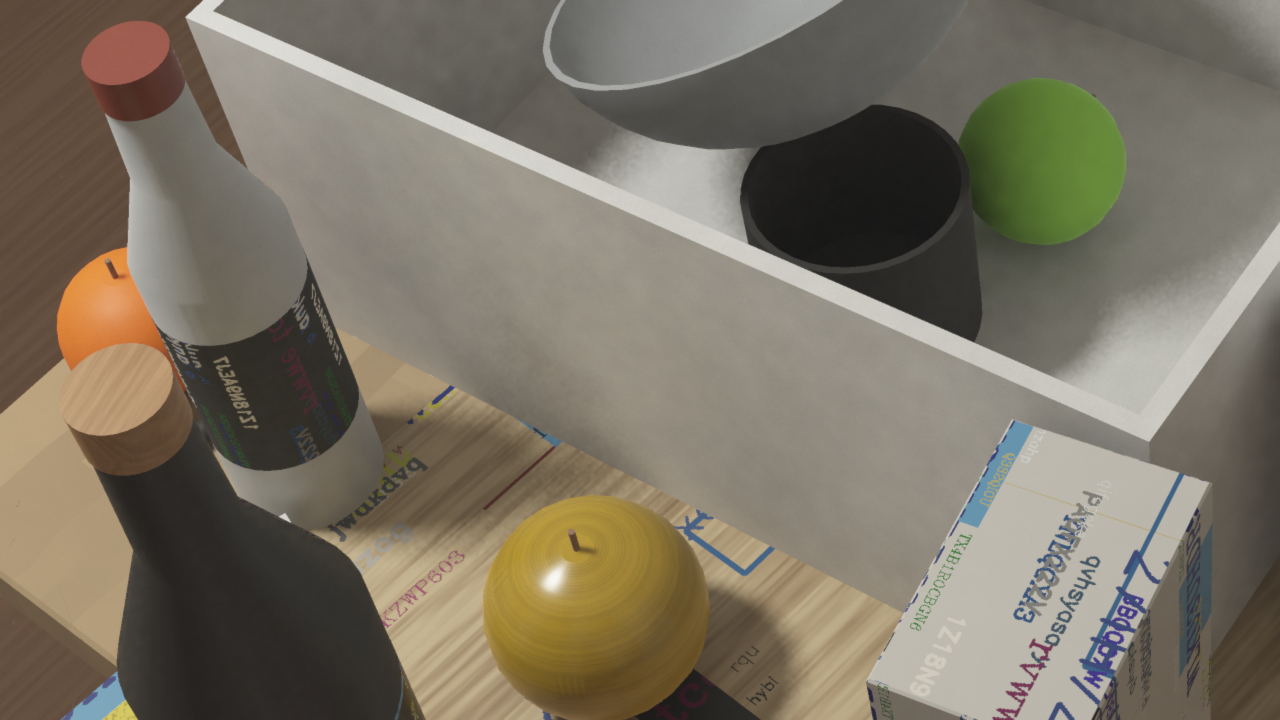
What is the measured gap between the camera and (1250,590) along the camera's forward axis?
901 mm

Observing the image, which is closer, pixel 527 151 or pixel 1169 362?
pixel 527 151

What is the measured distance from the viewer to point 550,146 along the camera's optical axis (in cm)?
110.2

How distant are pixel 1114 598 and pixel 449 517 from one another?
0.34m

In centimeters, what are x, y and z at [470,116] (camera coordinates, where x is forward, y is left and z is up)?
(109.6, 7.3, 10.5)

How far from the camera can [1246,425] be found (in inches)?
32.26

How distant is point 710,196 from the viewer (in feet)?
3.50

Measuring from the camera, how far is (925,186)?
99.9 cm

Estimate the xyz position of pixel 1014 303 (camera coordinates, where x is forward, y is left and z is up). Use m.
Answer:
(1.004, -0.148, 0.022)

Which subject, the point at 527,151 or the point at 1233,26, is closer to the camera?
the point at 527,151

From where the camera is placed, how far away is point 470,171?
0.89 m

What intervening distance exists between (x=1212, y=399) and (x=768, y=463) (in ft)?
0.60

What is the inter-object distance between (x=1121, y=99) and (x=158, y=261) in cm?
41.6

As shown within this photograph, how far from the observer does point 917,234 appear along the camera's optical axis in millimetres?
1026

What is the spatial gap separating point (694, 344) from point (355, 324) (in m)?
0.22

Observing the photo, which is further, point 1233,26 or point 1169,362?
point 1233,26

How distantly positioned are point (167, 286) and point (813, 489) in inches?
9.35

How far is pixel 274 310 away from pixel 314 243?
11.0 cm

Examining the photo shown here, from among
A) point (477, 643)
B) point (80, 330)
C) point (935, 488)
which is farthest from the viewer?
point (80, 330)

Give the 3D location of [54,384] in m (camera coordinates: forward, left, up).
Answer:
(1.067, 0.245, -0.010)

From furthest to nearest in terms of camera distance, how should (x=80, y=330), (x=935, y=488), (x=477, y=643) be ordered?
(x=80, y=330) > (x=477, y=643) > (x=935, y=488)

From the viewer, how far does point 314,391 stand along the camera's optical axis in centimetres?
94.4

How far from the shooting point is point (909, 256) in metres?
0.93
